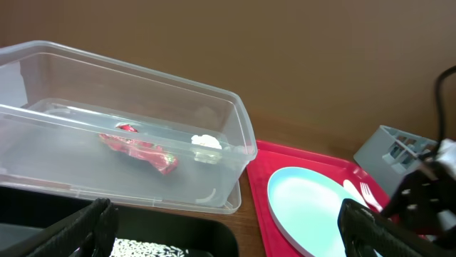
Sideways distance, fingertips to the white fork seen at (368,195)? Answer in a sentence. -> The lateral offset of the white fork seen at (368,195) from the gripper fingertips is 0.269 m right.
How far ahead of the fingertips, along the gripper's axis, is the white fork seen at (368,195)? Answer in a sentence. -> The approach-axis offset between the TCP and the white fork seen at (368,195) is 0.270 m.
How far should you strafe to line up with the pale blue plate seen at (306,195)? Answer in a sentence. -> To line the gripper up with the pale blue plate seen at (306,195), it needs to move 0.133 m right.
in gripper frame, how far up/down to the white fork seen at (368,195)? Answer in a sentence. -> The TCP, moving up or down in the gripper's frame to center on the white fork seen at (368,195), needs to go 0.238 m down.
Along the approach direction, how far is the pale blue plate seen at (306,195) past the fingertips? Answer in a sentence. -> Along the gripper's pointing direction, the pale blue plate seen at (306,195) lies ahead of the fingertips by 0.231 m.
